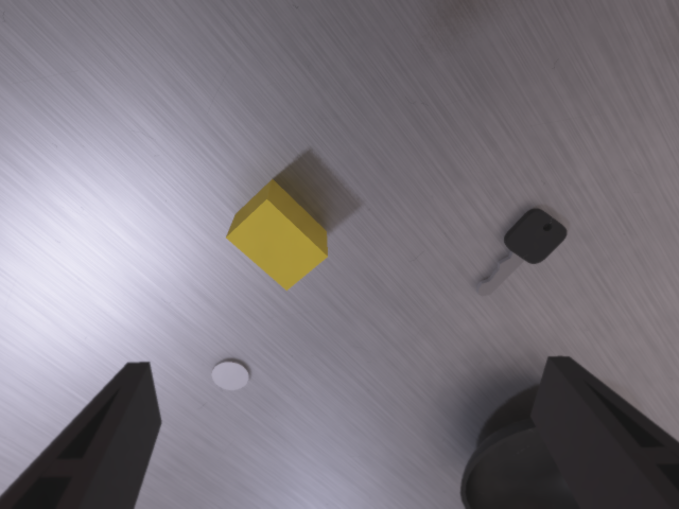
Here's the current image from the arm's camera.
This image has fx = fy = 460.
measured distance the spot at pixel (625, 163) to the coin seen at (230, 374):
21.8 centimetres.
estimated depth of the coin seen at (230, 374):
25.1 centimetres.
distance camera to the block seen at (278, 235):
18.8 centimetres.
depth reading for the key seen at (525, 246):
22.0 centimetres.
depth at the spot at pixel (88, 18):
17.0 centimetres.
